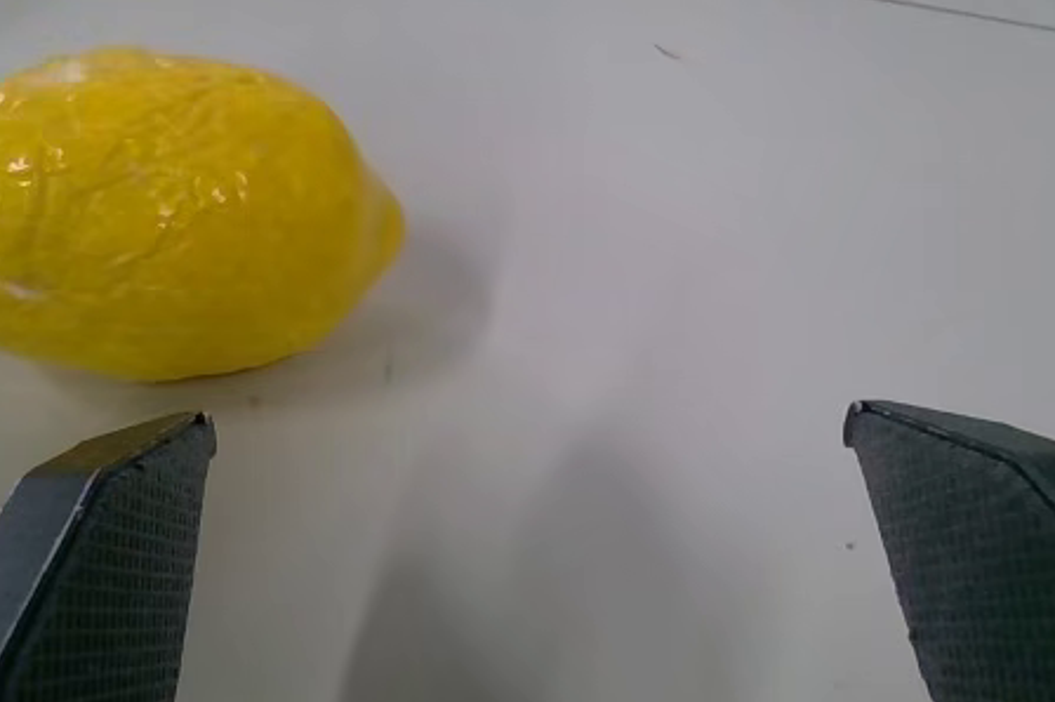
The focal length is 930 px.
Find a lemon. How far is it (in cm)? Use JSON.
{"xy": [144, 213], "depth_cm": 13.0}
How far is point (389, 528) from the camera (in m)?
0.14
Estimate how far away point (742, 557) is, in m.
0.14
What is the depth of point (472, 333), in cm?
16.9
